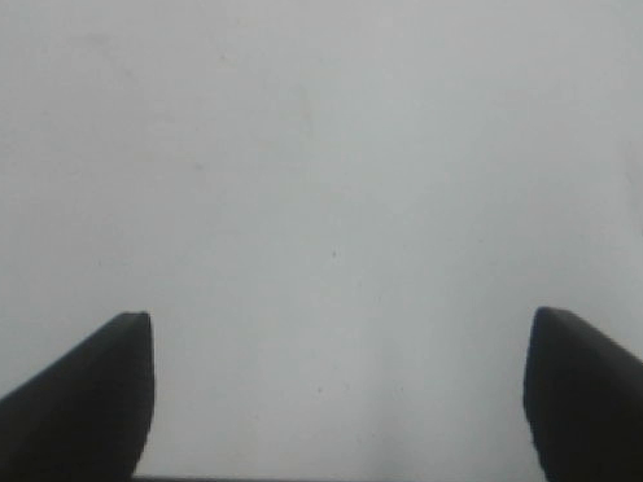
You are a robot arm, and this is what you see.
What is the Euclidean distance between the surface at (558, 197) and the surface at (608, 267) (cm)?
5.0 centimetres

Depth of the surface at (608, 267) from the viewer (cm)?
37.7 centimetres

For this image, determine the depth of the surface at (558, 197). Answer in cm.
39.2 centimetres

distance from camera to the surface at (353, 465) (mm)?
331 millimetres

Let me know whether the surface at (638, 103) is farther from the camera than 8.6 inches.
yes

